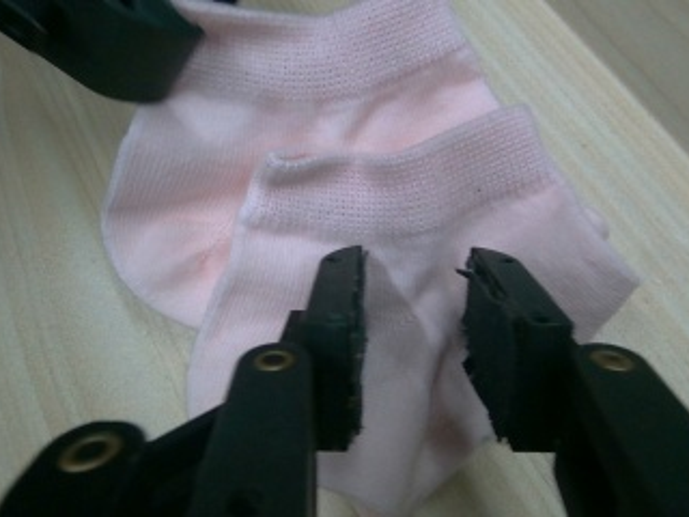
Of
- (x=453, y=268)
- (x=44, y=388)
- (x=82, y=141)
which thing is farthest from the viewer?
(x=82, y=141)

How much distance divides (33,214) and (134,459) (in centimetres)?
11.0

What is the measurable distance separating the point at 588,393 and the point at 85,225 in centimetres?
13.2

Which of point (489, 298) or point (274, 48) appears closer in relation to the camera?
point (489, 298)

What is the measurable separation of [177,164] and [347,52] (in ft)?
0.145

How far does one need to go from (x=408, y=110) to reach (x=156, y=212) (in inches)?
2.40

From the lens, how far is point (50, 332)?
12.7 centimetres

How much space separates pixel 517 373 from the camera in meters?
0.063

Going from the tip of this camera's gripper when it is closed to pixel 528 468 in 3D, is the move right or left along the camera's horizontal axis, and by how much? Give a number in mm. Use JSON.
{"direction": "right", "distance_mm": 26}

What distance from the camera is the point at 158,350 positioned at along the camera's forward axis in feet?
0.401

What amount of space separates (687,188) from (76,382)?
16.7 cm

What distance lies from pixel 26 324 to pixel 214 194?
0.066 meters

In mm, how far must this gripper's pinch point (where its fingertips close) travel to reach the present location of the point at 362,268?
27

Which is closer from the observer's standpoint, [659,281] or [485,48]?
[659,281]

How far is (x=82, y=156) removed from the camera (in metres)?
0.141

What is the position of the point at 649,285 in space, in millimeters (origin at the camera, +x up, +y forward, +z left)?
(-7, 113, -77)

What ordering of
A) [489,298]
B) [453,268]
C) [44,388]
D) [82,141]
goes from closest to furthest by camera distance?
1. [489,298]
2. [453,268]
3. [44,388]
4. [82,141]

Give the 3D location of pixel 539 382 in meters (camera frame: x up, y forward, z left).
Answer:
(-0.017, 0.063, -0.027)

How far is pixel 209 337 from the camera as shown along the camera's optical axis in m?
0.103

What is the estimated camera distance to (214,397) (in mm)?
101

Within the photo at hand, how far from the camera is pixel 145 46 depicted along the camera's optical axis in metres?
0.086

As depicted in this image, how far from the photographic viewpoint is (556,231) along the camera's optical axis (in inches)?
3.51

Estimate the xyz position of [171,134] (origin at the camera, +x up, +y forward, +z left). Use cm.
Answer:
(2.8, 11.0, 3.9)

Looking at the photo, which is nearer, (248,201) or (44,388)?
(248,201)

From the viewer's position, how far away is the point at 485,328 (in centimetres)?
7.5

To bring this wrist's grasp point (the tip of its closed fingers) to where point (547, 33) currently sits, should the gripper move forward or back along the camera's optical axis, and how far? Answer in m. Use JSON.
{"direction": "forward", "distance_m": 0.026}

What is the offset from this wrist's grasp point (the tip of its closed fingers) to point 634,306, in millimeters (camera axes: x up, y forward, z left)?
(-6, 1, -56)
